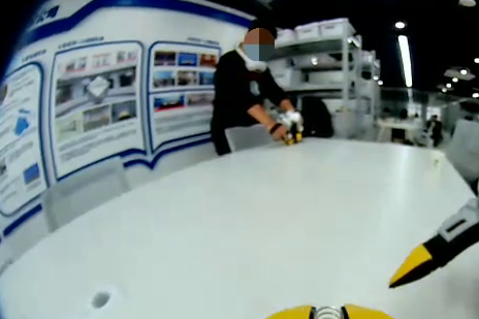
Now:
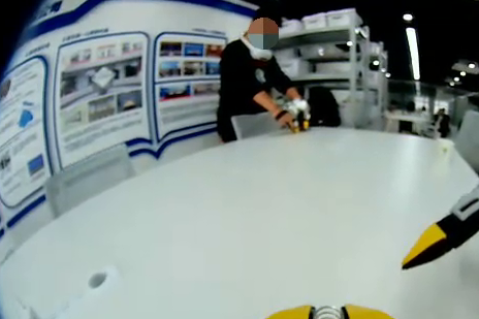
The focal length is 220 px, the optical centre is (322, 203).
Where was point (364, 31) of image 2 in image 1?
[357, 40]
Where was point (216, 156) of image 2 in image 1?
[211, 169]
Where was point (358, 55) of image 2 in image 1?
[351, 64]
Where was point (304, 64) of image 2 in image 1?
[296, 73]
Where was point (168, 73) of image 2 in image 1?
[162, 83]
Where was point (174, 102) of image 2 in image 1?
[169, 113]
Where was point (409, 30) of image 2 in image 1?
[401, 38]
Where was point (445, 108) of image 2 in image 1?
[437, 115]
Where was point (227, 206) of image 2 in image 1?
[223, 225]
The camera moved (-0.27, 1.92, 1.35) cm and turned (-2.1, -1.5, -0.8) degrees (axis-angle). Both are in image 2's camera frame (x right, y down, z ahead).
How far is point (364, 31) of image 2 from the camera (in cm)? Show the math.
Same point in image 1: (357, 40)
Lens distortion: too large to triangulate
Estimated depth ≈ 193.7 cm
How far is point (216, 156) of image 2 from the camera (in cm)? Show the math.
Same point in image 1: (211, 169)
Lens distortion: too large to triangulate
Estimated depth ≈ 82.3 cm
